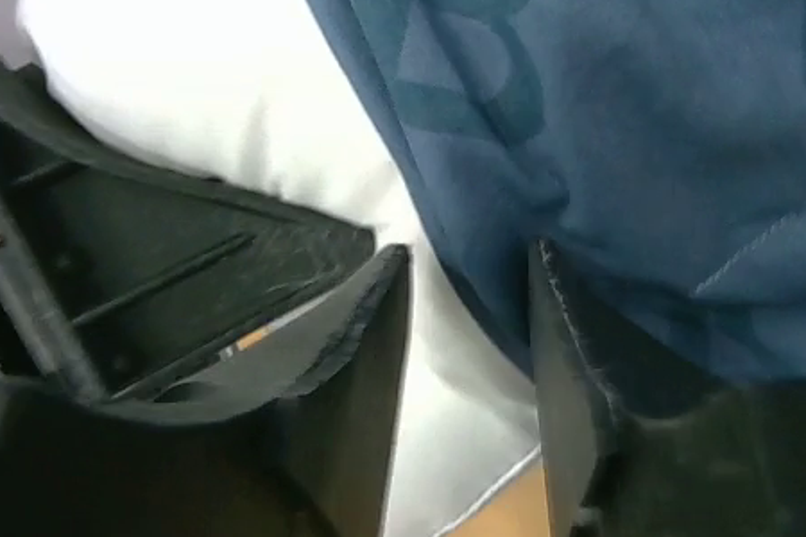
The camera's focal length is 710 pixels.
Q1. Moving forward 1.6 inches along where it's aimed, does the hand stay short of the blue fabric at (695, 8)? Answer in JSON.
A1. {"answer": false}

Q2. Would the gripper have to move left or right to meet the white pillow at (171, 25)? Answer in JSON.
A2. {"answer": "left"}

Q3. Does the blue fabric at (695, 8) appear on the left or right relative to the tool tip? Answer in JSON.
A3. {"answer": "right"}

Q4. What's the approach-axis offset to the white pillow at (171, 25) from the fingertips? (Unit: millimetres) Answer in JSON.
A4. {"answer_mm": 44}

